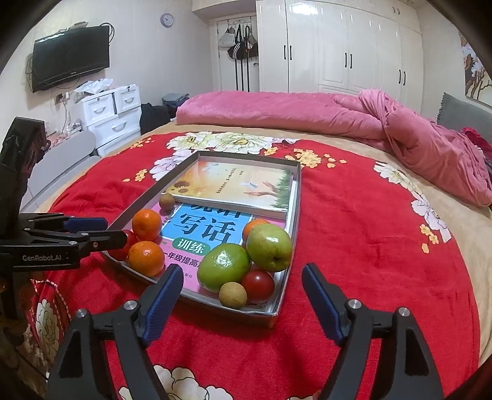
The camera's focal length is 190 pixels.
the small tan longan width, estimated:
2.3 cm
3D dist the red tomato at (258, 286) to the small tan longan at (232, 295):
2.4 cm
